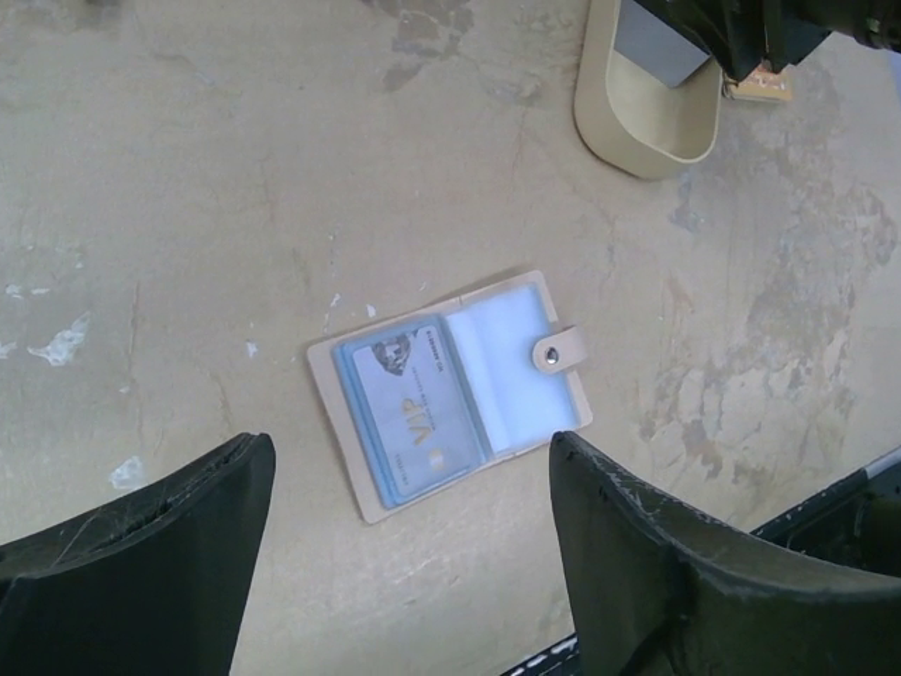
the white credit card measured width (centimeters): 5.5
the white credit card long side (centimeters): 8.9
